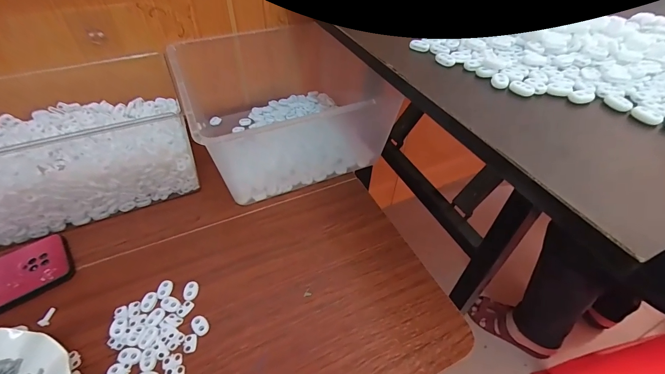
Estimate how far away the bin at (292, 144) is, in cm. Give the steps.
Edge pixels: (194, 141), (386, 82)
True size ≈ 34.4 cm
Apparent size = √((386 − 194)² + (141 − 82)²) = 201 px
Focal length ≈ 330 px
Depth = focal length × true size ÷ apparent size = 330 × 34.4 ÷ 201 = 56.5 cm
